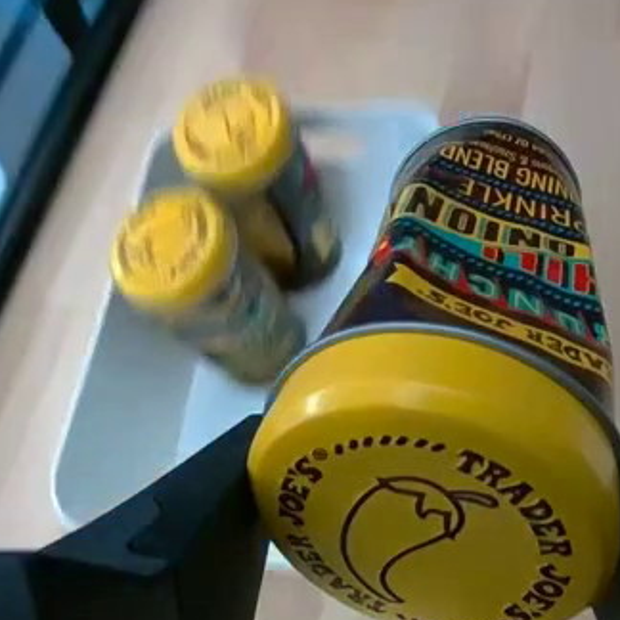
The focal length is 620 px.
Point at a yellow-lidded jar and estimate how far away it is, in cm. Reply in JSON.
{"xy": [462, 402], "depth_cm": 6.5}
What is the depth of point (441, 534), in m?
0.074
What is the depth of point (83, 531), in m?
0.066
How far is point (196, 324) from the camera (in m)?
0.243
